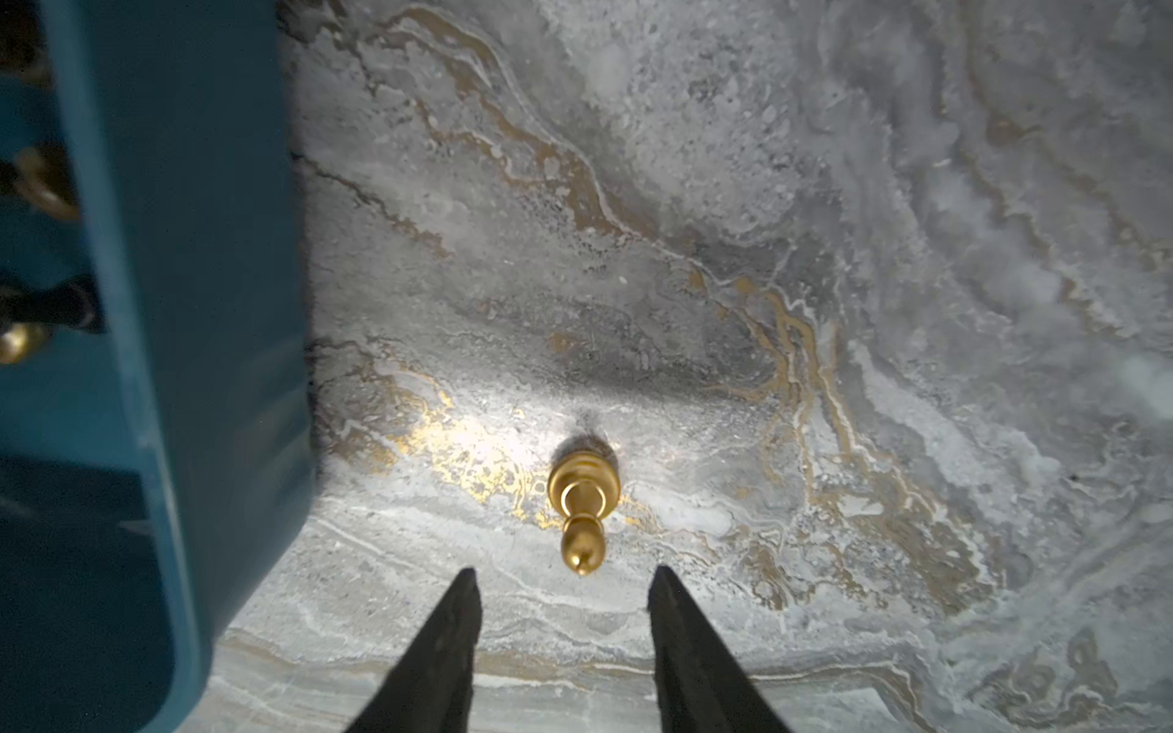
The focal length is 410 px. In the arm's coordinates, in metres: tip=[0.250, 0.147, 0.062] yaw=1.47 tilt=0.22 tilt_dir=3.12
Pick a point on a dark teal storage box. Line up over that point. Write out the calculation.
Dark teal storage box: pixel (156, 462)
Spot straight below the gripper: (573, 487)
Offset right in the image ≈ -0.080 m
Offset up in the image ≈ 0.034 m
Image right, in the arm's axes = (cos(yaw), sin(yaw)) = (cos(1.47), sin(1.47)) = (0.101, 0.995)
Image up, in the arm's axes = (-sin(yaw), cos(yaw)) = (-0.995, 0.101)
Move = offset right · image right + offset up · image up = -0.080 · (0.101, 0.995) + 0.034 · (-0.995, 0.101) = (-0.042, -0.076) m
Goal = tip + move = (0.250, 0.147) + (-0.042, -0.076) = (0.208, 0.071) m
Length of the move = √((-0.042)² + (-0.076)²) = 0.087 m
Already lined up (within 0.02 m)? 0.087 ≥ 0.02, so no
